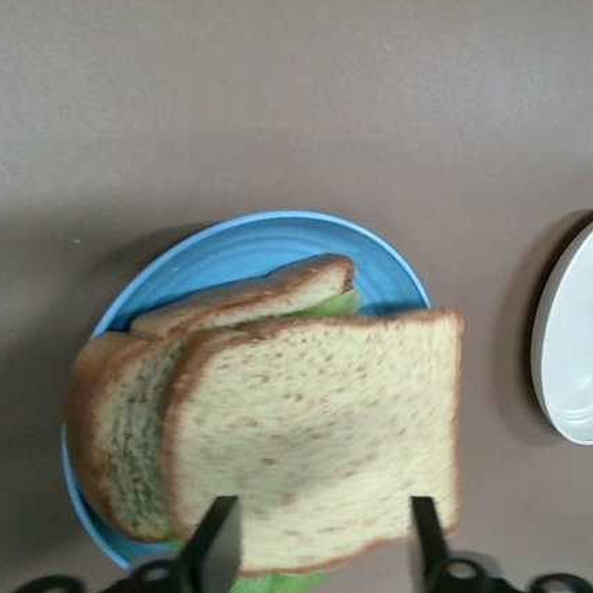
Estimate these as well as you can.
<question>What's the hand-relative offset to the blue plate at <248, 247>, in centimetres?</question>
<answer>Left 4.1 cm, then up 9.0 cm, then forward 9.2 cm</answer>
<question>how about the bread slice at <321, 419>, up or down from the gripper's centerline in the gripper cam?</question>
<answer>Up</answer>
<question>Side offset from my fingertips to the bread slice at <321, 419>, in centimetres?</question>
<answer>Left 0.5 cm</answer>
